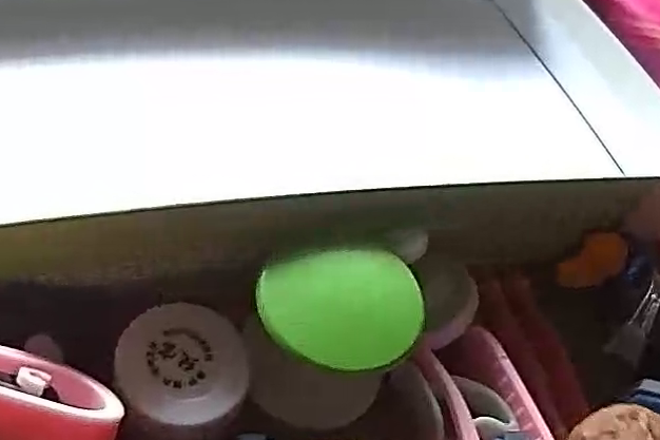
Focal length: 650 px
With fingers that open to 0.62 inches, is the green lid narrow enough for the gripper to close around it?
Options: Yes | No
Answer: No
On the image's horizontal axis, does the green lid fall left or right of the shallow green-and-white box @ (99, 90)?
Options: right | left
Answer: right
I need the image direction: is the green lid up or down from the shallow green-and-white box @ (99, 90) in this shot?
Options: up | down
Answer: down
